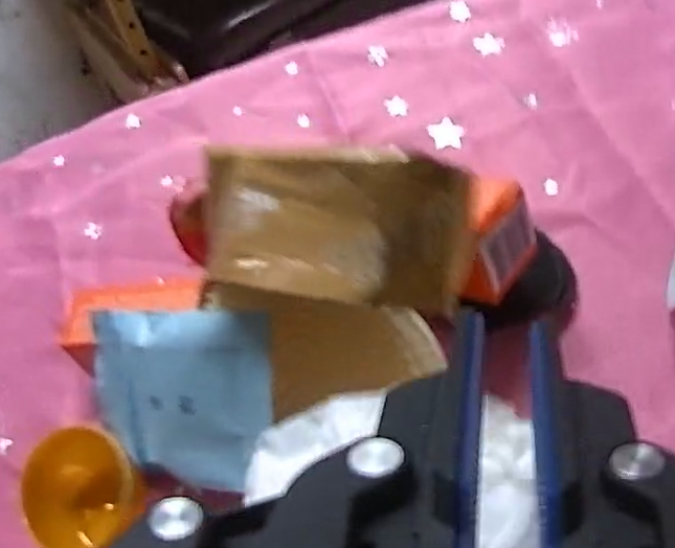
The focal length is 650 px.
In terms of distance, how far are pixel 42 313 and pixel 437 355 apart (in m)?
0.18

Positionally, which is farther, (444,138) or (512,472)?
(444,138)

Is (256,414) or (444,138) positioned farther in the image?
(444,138)

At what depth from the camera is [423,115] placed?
0.877 feet

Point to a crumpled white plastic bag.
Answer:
(313, 444)

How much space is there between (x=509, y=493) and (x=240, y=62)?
1006 mm

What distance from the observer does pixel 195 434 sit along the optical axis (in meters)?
0.18

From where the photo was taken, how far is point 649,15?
0.28 m

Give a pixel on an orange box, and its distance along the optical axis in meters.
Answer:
[505, 247], 0.167 meters

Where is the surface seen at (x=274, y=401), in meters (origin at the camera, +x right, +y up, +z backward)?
(-0.018, -0.034, -0.169)

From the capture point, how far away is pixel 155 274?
250mm

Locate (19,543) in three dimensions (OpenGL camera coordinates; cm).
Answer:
(-11.4, -9.3, -18.9)

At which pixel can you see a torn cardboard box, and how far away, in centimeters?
(329, 236), 16.0 centimeters

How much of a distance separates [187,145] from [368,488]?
0.812 feet

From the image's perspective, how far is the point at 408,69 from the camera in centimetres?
29.2

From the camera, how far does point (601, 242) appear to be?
0.20 meters

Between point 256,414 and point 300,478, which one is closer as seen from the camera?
point 300,478

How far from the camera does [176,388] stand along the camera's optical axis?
0.18m

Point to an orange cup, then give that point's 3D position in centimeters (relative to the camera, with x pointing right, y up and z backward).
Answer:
(76,493), at (-8.6, -7.0, -18.7)

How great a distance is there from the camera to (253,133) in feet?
0.96

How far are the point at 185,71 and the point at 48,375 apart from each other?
2.882ft
